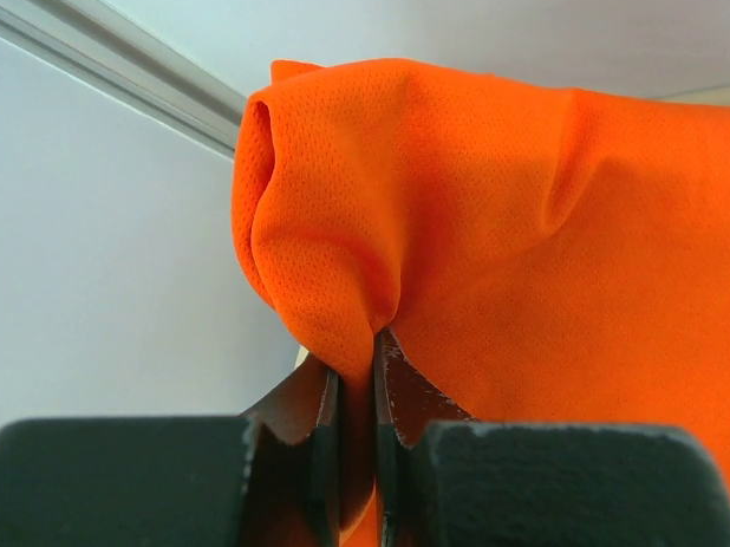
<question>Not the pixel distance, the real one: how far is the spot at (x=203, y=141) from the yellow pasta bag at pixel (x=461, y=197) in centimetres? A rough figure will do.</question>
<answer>No yellow pasta bag in this image.</answer>
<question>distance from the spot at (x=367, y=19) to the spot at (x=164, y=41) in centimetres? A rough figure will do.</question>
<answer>12 centimeters.</answer>
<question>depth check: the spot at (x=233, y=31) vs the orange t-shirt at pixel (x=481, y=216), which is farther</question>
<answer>The spot at (x=233, y=31).</answer>
